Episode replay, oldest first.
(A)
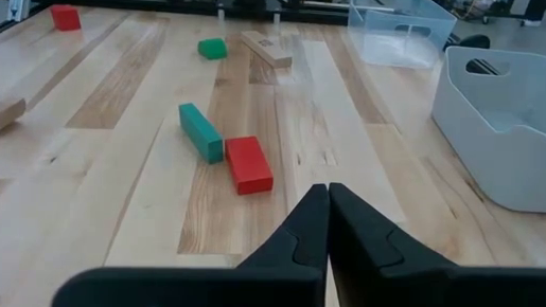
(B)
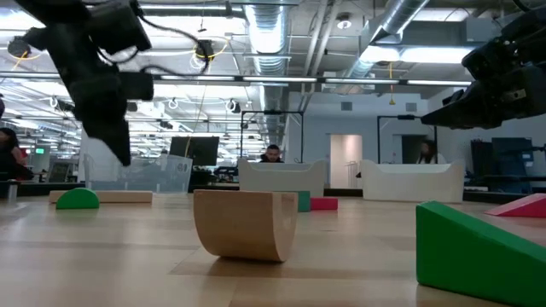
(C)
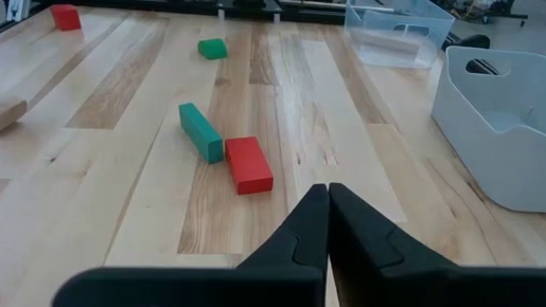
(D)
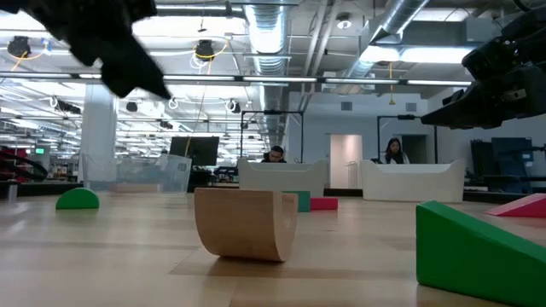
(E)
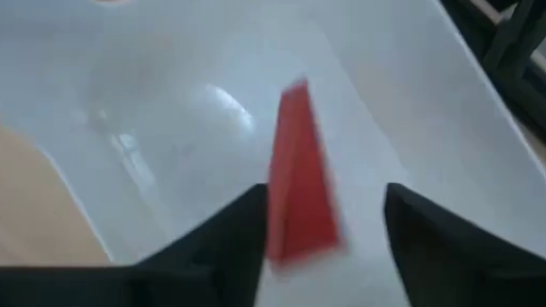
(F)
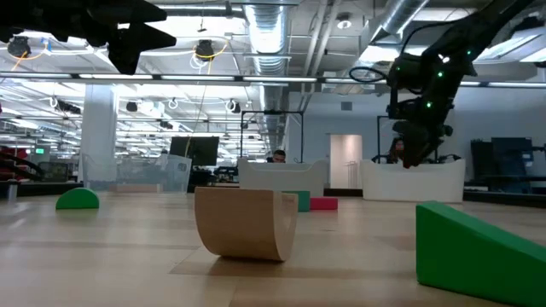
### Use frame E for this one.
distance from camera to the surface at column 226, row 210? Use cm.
That's 8.5 centimetres.

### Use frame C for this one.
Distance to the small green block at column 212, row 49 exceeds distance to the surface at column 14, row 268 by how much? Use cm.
About 27.8 centimetres.

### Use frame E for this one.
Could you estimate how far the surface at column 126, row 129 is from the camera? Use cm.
18.1 centimetres from the camera.

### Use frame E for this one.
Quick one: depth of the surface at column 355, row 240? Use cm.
That's 18.3 centimetres.

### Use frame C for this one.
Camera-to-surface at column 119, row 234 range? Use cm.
Roughly 24.8 centimetres.

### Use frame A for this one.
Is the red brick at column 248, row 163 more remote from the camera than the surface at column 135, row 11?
no

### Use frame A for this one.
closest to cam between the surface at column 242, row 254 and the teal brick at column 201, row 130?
The surface at column 242, row 254 is closer to the camera.

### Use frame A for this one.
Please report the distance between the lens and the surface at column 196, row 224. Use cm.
About 26.1 centimetres from the camera.

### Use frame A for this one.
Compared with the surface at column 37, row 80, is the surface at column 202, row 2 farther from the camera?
yes

